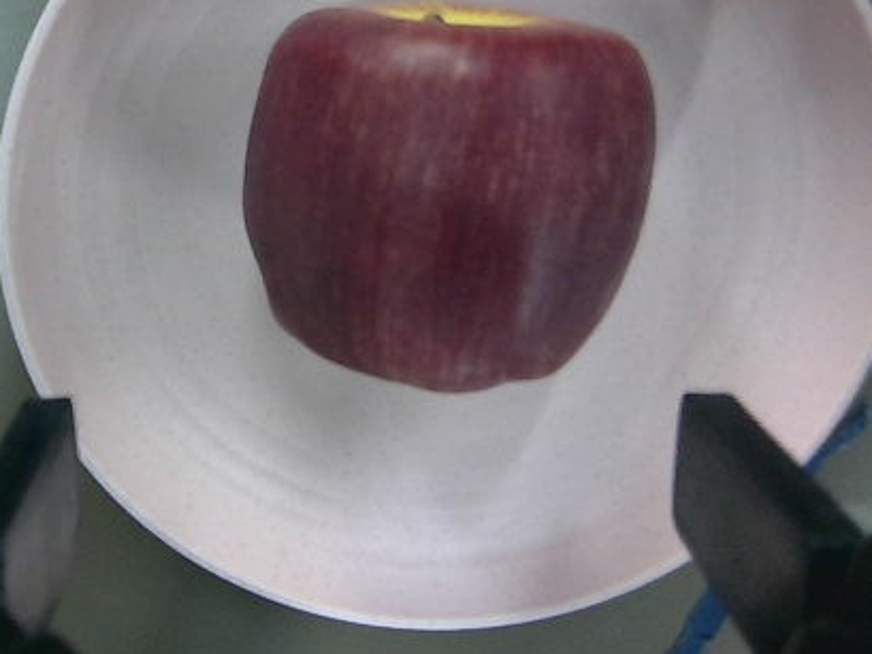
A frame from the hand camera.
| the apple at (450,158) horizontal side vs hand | right |
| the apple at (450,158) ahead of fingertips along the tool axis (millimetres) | 7 |
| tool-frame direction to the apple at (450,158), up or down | up |
